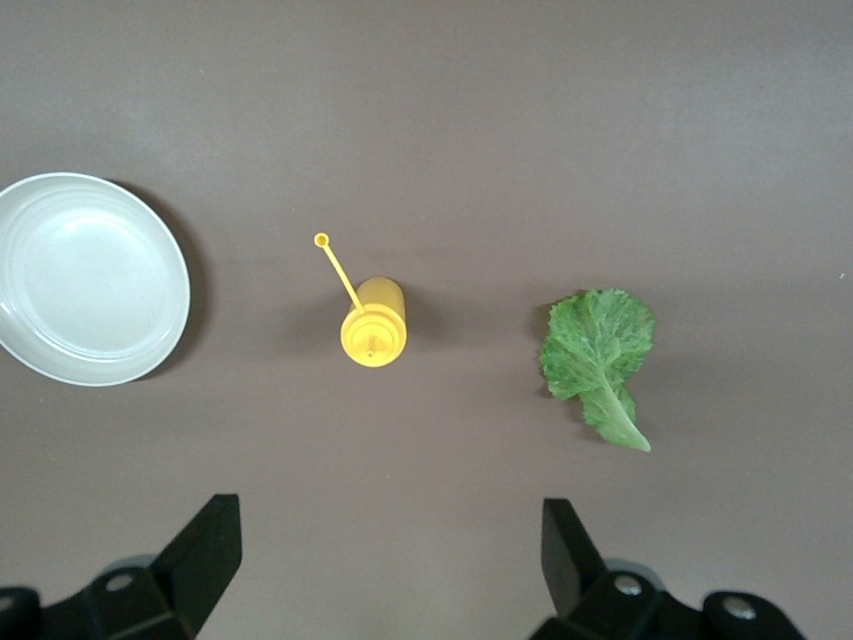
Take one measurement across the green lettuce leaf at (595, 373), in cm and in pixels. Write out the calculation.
Real size ~ 13.9 cm
Endpoints: (594, 426), (599, 290)
Size in the image = sqrt((599 - 594)**2 + (426 - 290)**2) = 136 px
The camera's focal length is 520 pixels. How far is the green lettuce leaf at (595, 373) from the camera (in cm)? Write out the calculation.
Distance from the camera = focal length * real size / size in the image = 520 * 13.9 / 136 = 53.1 cm
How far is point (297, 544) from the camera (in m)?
0.573
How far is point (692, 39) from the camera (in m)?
0.463
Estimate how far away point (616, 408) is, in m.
0.507
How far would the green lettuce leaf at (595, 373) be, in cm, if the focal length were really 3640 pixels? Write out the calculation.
Distance from the camera = focal length * real size / size in the image = 3640 * 13.9 / 136 = 372.0 cm
